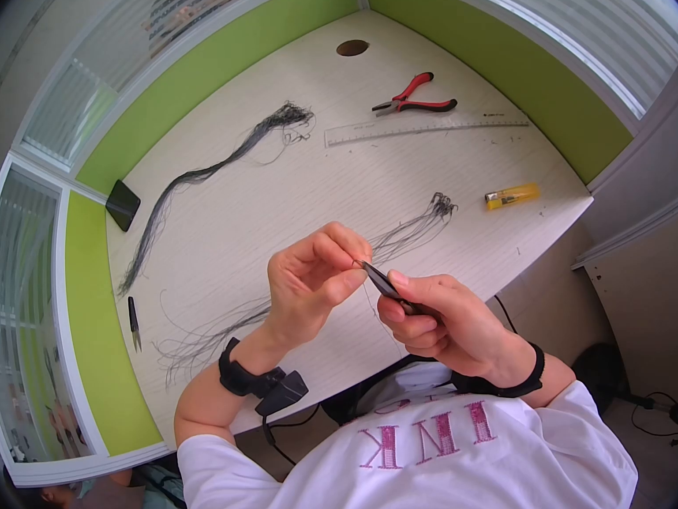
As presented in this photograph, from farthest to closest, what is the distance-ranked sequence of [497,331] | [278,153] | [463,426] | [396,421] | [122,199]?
[122,199]
[278,153]
[396,421]
[463,426]
[497,331]

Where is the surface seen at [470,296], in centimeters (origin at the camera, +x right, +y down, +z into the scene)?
(9.6, 3.1, 18.0)

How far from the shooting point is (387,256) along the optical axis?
0.307m

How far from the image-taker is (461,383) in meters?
0.263

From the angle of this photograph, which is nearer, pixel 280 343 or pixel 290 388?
pixel 280 343

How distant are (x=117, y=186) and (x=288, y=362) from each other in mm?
585

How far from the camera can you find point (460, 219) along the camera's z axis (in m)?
0.294

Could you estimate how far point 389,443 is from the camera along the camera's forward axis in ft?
0.703

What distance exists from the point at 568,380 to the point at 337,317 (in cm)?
30.8

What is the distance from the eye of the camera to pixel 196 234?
383mm

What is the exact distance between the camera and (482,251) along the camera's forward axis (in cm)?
28.1

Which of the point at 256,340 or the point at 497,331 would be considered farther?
the point at 256,340

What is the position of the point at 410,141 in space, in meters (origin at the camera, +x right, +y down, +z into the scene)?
(0.096, -0.151, 0.331)

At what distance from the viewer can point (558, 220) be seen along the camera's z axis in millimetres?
262

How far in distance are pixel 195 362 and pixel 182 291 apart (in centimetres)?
11.1

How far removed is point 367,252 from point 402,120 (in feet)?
0.783

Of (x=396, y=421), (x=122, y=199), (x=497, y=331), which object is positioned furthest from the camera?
(x=122, y=199)

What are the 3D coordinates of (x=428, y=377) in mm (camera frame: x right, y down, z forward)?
(137, 191, 373)

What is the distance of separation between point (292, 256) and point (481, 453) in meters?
0.231

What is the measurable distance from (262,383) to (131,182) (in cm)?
53.7

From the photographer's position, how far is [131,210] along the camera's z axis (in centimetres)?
44.0

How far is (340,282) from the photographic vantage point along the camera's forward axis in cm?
18.1
